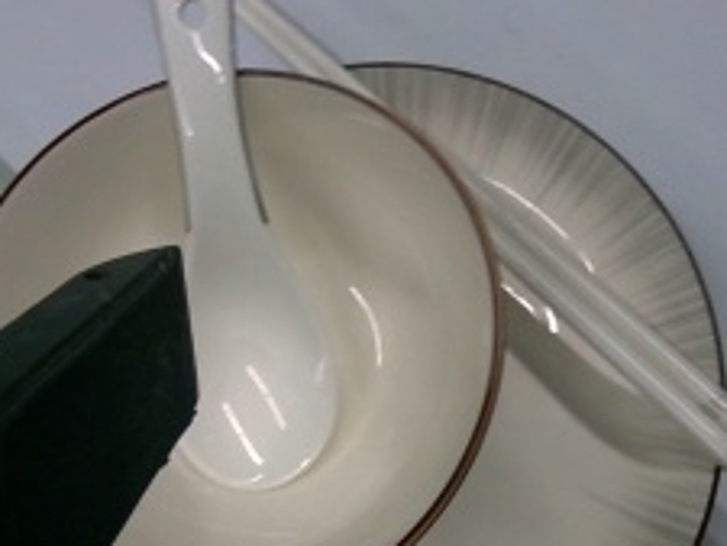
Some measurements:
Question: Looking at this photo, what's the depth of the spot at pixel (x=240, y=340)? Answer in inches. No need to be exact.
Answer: around 7 inches

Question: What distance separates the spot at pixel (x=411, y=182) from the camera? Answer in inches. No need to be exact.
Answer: around 6 inches

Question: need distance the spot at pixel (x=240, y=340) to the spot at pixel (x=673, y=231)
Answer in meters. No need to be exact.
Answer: around 0.12 meters

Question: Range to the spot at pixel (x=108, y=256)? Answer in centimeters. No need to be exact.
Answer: around 18 centimeters

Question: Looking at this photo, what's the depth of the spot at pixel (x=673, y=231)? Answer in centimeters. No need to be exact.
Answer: around 19 centimeters

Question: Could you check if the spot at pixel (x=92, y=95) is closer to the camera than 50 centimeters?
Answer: yes

